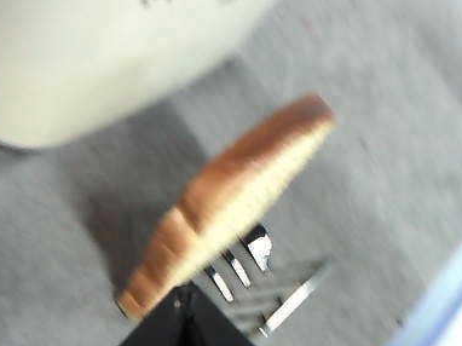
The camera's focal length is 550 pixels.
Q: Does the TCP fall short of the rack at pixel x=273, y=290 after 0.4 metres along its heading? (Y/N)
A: N
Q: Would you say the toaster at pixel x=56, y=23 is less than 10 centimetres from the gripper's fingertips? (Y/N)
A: N
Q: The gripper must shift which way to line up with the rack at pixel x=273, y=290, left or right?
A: right
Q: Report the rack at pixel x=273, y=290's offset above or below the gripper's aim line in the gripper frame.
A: down 0.126 metres
